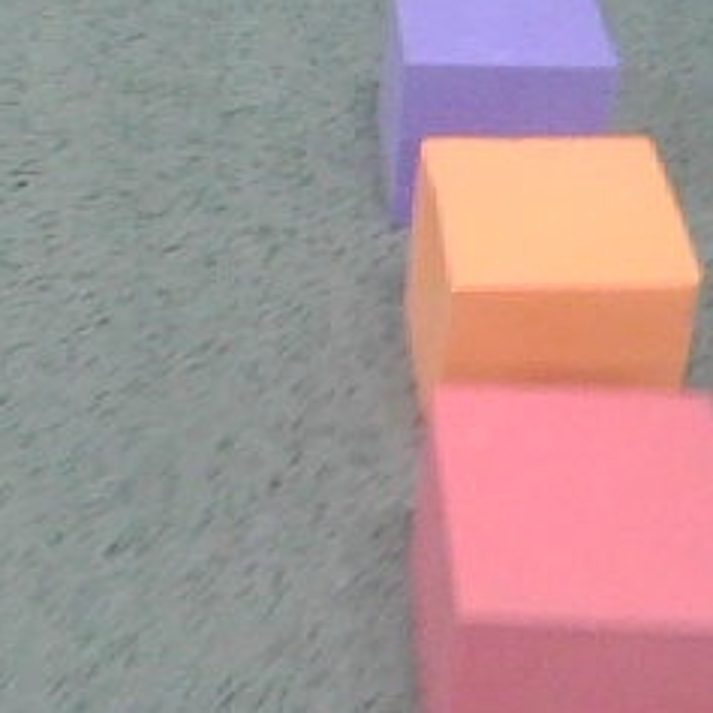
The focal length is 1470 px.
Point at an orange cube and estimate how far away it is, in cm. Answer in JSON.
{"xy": [555, 260], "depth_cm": 34.1}
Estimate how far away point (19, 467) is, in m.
0.368
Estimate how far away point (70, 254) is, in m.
0.433
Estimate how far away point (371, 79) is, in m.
0.510
